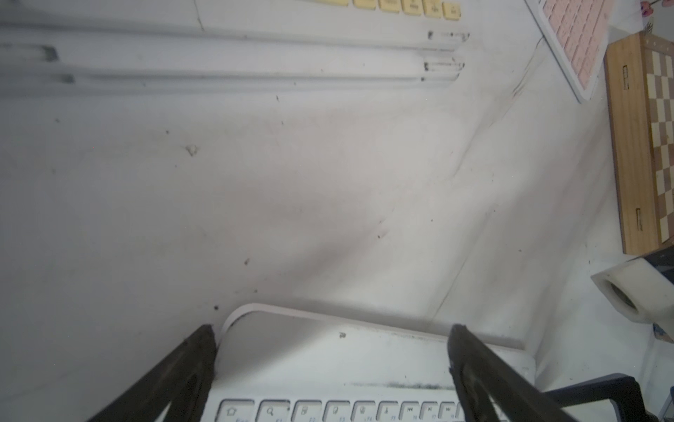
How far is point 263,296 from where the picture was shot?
11.6 cm

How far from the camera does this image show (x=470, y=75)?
0.181 metres

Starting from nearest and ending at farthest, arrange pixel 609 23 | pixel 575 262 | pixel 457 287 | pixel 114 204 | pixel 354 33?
pixel 114 204 → pixel 354 33 → pixel 457 287 → pixel 575 262 → pixel 609 23

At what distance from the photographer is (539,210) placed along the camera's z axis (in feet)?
0.711

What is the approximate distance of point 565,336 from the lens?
9.12 inches

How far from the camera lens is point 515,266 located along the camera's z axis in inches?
7.87

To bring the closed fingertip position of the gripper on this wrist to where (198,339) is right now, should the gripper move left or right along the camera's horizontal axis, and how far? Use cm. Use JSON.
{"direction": "left", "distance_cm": 4.9}

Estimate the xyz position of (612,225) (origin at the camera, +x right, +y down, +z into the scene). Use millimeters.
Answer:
(333, 22, 282)

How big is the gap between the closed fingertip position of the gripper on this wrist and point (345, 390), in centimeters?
4.4

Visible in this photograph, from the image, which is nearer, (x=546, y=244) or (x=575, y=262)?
(x=546, y=244)

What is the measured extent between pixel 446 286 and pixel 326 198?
0.350 feet

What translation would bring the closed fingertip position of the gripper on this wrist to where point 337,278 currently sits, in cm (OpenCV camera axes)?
(0.2, -1.2, 3.7)

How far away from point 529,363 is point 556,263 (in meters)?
0.092

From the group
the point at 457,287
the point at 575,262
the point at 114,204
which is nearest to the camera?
the point at 114,204

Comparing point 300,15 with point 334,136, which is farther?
point 334,136

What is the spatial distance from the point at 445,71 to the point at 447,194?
0.076 meters

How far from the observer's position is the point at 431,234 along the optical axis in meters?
0.161

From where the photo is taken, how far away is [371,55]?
12.9cm

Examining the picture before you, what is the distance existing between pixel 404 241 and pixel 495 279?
97mm

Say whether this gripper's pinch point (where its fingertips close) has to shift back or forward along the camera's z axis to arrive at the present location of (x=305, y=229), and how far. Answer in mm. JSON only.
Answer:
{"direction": "forward", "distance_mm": 30}

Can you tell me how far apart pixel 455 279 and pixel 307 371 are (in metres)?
0.118

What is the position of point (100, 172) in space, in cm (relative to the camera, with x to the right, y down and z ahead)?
(-9.1, -1.2, 9.2)

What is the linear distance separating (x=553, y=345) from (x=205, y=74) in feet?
1.112

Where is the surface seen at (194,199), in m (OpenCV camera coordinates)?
(-0.062, -0.003, 0.104)

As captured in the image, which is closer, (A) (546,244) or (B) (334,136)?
(B) (334,136)

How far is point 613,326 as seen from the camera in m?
0.277

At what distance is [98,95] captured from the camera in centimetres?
9.1
